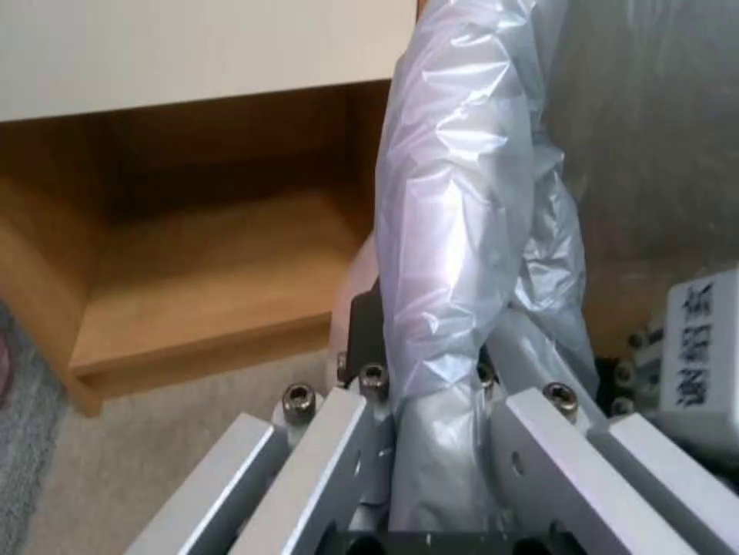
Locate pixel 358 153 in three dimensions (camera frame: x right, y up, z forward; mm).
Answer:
(-18, 144, 577)

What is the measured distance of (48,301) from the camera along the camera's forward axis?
390 mm

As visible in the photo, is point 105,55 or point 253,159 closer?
point 105,55

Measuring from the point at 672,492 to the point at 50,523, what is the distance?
531mm

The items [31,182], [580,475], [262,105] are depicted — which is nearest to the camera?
[580,475]

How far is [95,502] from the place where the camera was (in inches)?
15.78

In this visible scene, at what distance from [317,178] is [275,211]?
0.287ft

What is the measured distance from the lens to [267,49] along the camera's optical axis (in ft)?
0.910

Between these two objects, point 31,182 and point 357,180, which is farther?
point 357,180

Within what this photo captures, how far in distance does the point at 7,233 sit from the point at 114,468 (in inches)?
8.35

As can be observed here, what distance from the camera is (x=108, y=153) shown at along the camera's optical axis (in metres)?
0.555

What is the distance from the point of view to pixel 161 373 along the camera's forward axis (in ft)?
1.521

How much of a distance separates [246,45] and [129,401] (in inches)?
14.80

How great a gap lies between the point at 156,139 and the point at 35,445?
35.7 cm

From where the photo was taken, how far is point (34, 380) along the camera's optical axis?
0.481m

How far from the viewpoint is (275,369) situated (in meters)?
0.492

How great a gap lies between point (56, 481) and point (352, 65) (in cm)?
46.1

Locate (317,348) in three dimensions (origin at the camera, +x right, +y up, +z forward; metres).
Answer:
(-0.071, -0.069, 0.507)

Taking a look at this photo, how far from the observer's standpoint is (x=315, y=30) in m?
0.279

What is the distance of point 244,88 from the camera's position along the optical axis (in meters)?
0.290

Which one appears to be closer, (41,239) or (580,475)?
(580,475)

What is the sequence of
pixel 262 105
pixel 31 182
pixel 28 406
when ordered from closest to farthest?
pixel 31 182, pixel 28 406, pixel 262 105

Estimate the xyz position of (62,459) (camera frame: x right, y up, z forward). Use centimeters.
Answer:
(-35.4, -15.5, 42.8)
